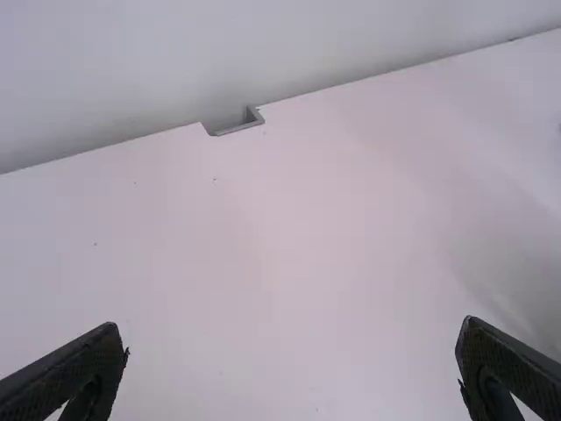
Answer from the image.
For my depth test, please say which of pixel (401, 171) and pixel (237, 396) is the farther object. Tell me briefly.
=> Pixel (401, 171) is farther.
Please report the distance between the lens and pixel (266, 338). Tell me briefly.
=> About 24.1 cm from the camera.
Tell me: pixel (394, 201) or pixel (297, 102), which is nearer the camera? Tell me briefly.
=> Pixel (394, 201), by the look of it.
If I drew a straight line from pixel (401, 171) to pixel (145, 364), how long would it be? Tell me briefly.
=> My estimate is 29.1 cm.
Using depth, how far is pixel (237, 396) from pixel (297, 102)? Tell me briefly.
=> Roughly 32.8 cm in a straight line.
How far back from the lens is pixel (392, 89)? Tell me briefly.
=> Pixel (392, 89) sits about 45.9 cm away.
